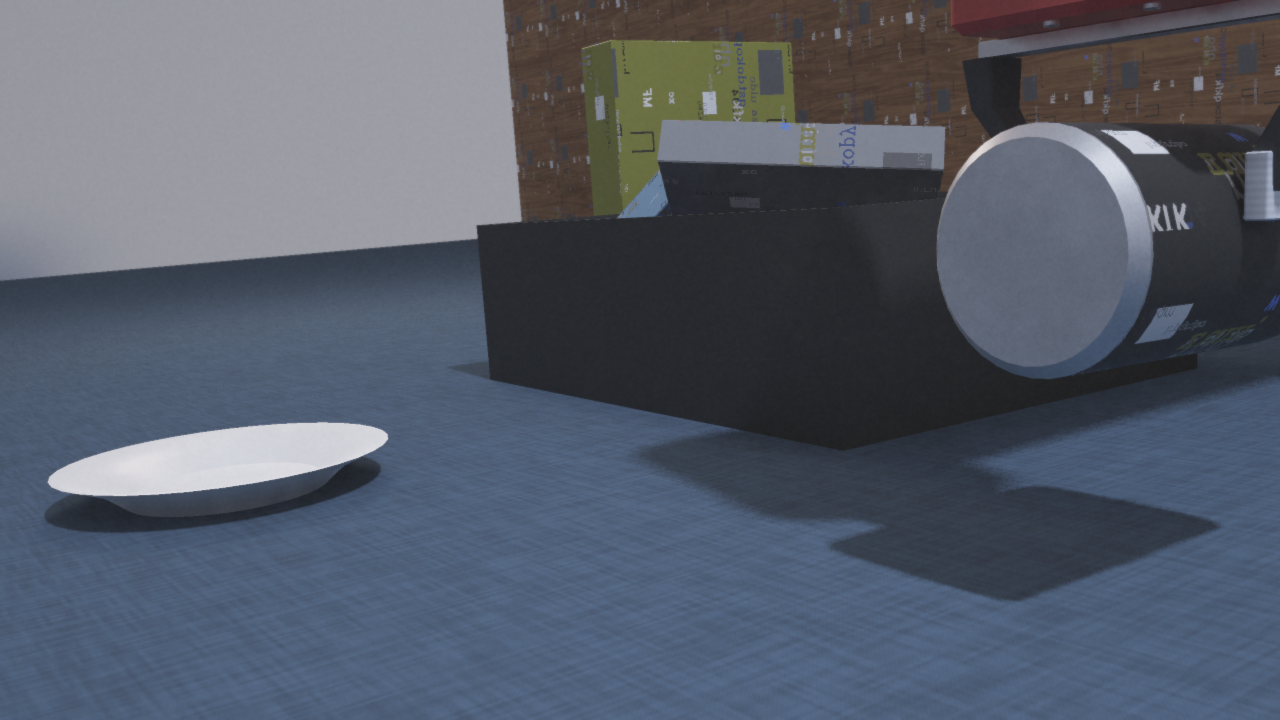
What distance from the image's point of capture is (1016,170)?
34.2 cm

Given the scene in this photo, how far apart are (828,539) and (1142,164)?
0.184 m

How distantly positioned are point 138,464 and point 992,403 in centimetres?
45.8

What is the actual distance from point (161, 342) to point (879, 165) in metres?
1.022

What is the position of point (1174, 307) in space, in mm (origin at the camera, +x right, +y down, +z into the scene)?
(148, -15, 328)

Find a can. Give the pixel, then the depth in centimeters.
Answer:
(1107,246), 32.0 centimeters

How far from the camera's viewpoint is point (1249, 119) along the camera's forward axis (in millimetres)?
2857

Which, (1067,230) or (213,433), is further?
(213,433)

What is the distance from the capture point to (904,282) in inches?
23.81

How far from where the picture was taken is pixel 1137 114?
121.52 inches

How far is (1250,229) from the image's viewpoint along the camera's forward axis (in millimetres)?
341

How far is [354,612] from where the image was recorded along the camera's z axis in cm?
40.1

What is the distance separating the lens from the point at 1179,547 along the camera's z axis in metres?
0.406

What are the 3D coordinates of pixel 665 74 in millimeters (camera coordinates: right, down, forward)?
(23, -258, 1074)

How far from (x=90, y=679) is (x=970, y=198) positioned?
0.301m

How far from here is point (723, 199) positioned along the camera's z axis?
2.613ft

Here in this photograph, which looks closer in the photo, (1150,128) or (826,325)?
(1150,128)

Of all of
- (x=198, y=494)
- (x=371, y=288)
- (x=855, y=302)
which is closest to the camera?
(x=198, y=494)
